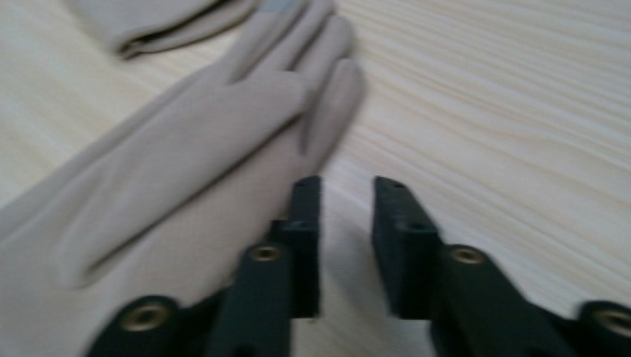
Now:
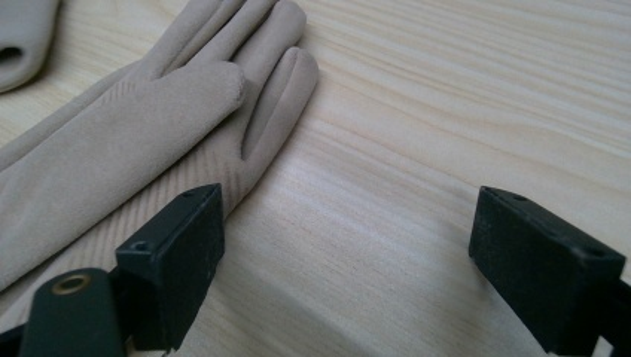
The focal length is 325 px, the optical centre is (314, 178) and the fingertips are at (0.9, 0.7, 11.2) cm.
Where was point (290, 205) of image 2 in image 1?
[335, 197]
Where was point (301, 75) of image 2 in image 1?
[350, 84]
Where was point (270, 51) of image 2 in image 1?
[324, 62]
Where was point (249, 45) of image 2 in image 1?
[306, 56]
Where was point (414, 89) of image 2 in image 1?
[447, 102]
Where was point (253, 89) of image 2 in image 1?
[313, 97]
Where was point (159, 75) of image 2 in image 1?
[232, 80]
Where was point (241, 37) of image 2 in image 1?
[300, 49]
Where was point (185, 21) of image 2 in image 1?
[251, 33]
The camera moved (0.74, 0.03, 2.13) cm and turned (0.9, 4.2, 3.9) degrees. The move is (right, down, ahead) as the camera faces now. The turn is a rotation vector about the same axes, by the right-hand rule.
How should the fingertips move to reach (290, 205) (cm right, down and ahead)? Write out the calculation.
Same point in image 1: (335, 197)
Lens distortion: small
With the camera's turn undone = (335, 197) rotated by (-0.9, -4.2, -3.9) degrees = (313, 201)
Disparity in x = 313 − 290 = 23 px
Pixels from centre = 313 − 314 = -1 px
Depth = (focal length × move right − pixels from centre × move ahead) ÷ disparity = (325 × 0.74 − (-1) × 2.13) ÷ 23 = (240.5 − (-2.13)) ÷ 23 = 242.63 ÷ 23 = 10.5 cm
Right of the camera = (x − centre x) × depth ÷ focal length = (290 − 314) × 10.5 ÷ 325 = -0.8 cm
Down from the camera = (y − centre y) × depth ÷ focal length = (205 − 178) × 10.5 ÷ 325 = 0.9 cm
Offset = (right, down, depth) − fingertips = (-0.8, 0.9, 10.5) − (0.9, 0.7, 11.2) = (-1.7, 0.2, -0.7) cm
Between the fingers? yes
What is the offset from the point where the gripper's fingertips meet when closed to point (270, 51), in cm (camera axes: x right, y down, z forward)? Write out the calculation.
Same point in image 1: (324, 62)
Lens distortion: small
With the camera's turn undone = (324, 62) rotated by (-0.9, -4.2, -3.9) degrees = (292, 68)
Disparity in x = 292 − 270 = 22 px
Pixels from centre = 292 − 314 = -22 px
Depth = (focal length × move right − pixels from centre × move ahead) ÷ disparity = (325 × 0.74 − (-22) × 2.13) ÷ 22 = (240.5 − (-46.86)) ÷ 22 = 287.36 ÷ 22 = 13.1 cm
Right of the camera = (x − centre x) × depth ÷ focal length = (270 − 314) × 13.1 ÷ 325 = -1.8 cm
Down from the camera = (y − centre y) × depth ÷ focal length = (51 − 178) × 13.1 ÷ 325 = -5.1 cm
Offset = (right, down, depth) − fingertips = (-1.8, -5.1, 13.1) − (0.9, 0.7, 11.2) = (-2.7, -5.8, 1.9) cm
Between the fingers? no
